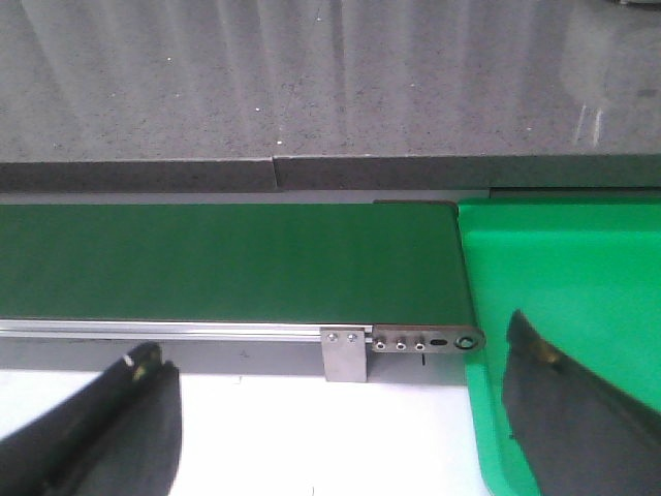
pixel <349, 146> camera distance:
528 mm.
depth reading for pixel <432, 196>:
535 mm.
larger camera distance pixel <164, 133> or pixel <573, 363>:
Pixel <164, 133>.
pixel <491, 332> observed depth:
449 mm.
